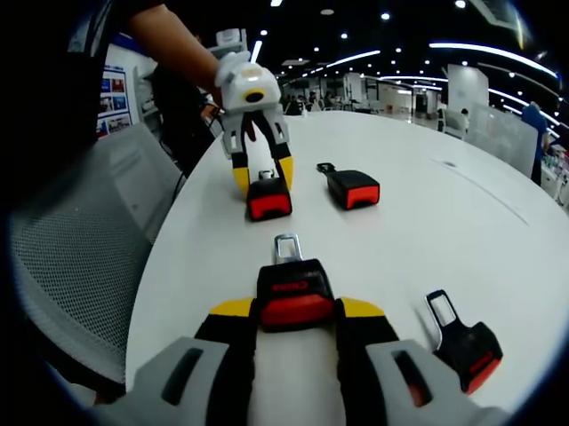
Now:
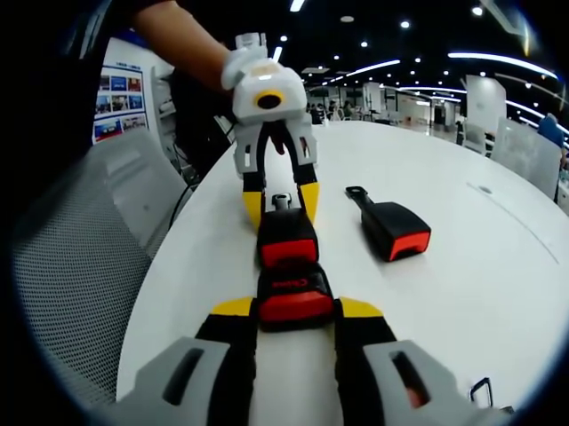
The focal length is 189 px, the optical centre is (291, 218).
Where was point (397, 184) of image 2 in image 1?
[363, 160]
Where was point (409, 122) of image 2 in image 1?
[390, 110]
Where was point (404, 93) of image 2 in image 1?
[385, 82]
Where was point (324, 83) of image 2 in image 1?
[305, 75]
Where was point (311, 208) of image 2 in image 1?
[288, 177]
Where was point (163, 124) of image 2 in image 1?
[146, 123]
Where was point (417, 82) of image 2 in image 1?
[398, 72]
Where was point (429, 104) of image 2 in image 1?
[411, 92]
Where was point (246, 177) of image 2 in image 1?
[234, 157]
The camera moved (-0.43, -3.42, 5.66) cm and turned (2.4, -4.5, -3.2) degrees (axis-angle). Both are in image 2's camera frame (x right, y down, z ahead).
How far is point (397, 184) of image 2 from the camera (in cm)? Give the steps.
Match in image 1: (363, 160)
Lens distortion: too large to triangulate
Depth ~ 28.1 cm
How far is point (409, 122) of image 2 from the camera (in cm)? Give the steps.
Match in image 1: (390, 110)
Lens distortion: too large to triangulate
Depth ~ 444.4 cm
